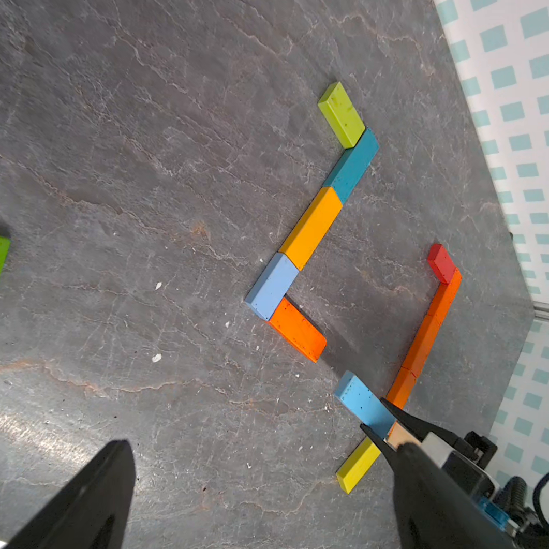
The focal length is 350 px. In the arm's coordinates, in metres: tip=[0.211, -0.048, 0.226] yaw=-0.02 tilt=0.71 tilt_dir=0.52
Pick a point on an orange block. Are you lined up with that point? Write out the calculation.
Orange block: pixel (288, 321)
Spot straight below the gripper: (94, 305)
Error right in the image ≈ 0.183 m
Error up in the image ≈ -0.039 m
Image right, in the arm's axes = (cos(yaw), sin(yaw)) = (cos(-0.02), sin(-0.02)) = (1.000, -0.020)
Image up, in the arm's axes = (-sin(yaw), cos(yaw)) = (0.020, 1.000)
Move = error right × image right + error up × image up = 0.183 × (1.000, -0.020) + (-0.039) × (0.020, 1.000) = (0.182, -0.043) m
Goal = tip + move = (0.211, -0.048) + (0.182, -0.043) = (0.393, -0.091) m
Distance to move = √(0.182² + (-0.043)²) = 0.187 m
Lined up (within 0.02 m)? 0.187 ≥ 0.02, so no
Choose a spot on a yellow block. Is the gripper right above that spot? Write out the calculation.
Yellow block: pixel (320, 216)
Spot straight below the gripper: (94, 305)
Error right in the image ≈ 0.223 m
Error up in the image ≈ 0.064 m
Image right, in the arm's axes = (cos(yaw), sin(yaw)) = (cos(-0.02), sin(-0.02)) = (1.000, -0.020)
Image up, in the arm's axes = (-sin(yaw), cos(yaw)) = (0.020, 1.000)
Move = error right × image right + error up × image up = 0.223 × (1.000, -0.020) + 0.064 × (0.020, 1.000) = (0.224, 0.060) m
Goal = tip + move = (0.211, -0.048) + (0.224, 0.060) = (0.435, 0.012) m
Distance to move = √(0.224² + 0.060²) = 0.232 m
Lined up (within 0.02 m)? 0.232 ≥ 0.02, so no
